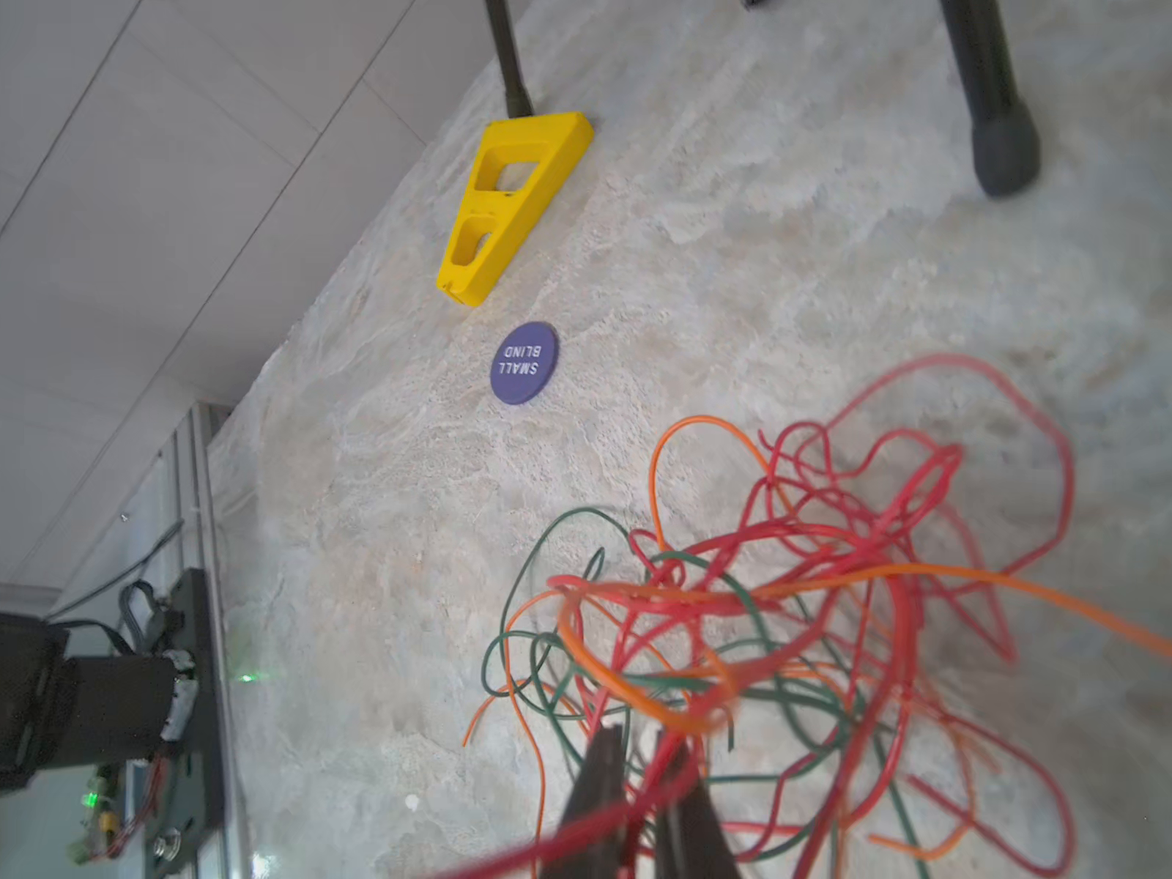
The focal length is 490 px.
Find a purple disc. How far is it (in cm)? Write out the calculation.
Pixel: (522, 368)
Edge pixels: (499, 398), (550, 326)
Span in pixels = sqrt((550 - 499)^2 + (398 - 326)^2) = 88 px
Real span ≈ 5.0 cm
Distance = focal length * real span / span in pixels = 490 * 5.0 / 88 = 27.8 cm
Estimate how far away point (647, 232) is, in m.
0.276
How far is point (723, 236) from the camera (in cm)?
24.8
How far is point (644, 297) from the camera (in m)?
0.263
